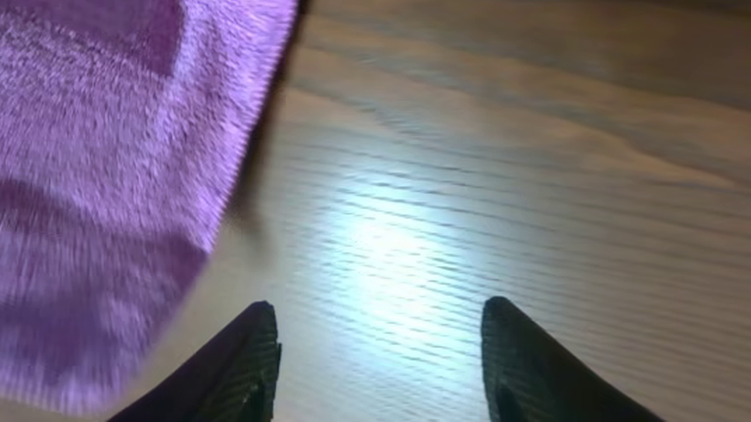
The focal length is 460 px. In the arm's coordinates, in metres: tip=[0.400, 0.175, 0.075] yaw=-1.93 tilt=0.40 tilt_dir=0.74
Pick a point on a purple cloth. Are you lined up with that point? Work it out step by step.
Purple cloth: pixel (109, 20)
Where the gripper would land: (451, 208)
Error right in the image ≈ -0.155 m
Error up in the image ≈ 0.070 m
Image right, in the arm's axes = (cos(yaw), sin(yaw)) = (cos(-1.93), sin(-1.93)) = (-0.352, -0.936)
Image up, in the arm's axes = (-sin(yaw), cos(yaw)) = (0.936, -0.352)
Move = error right · image right + error up · image up = -0.155 · (-0.352, -0.936) + 0.070 · (0.936, -0.352) = (0.120, 0.120) m
New position = tip + move = (0.400, 0.175) + (0.120, 0.120) = (0.520, 0.295) m
Distance to move = √(0.120² + 0.120²) = 0.170 m
Lined up (within 0.02 m)? 0.170 ≥ 0.02, so no
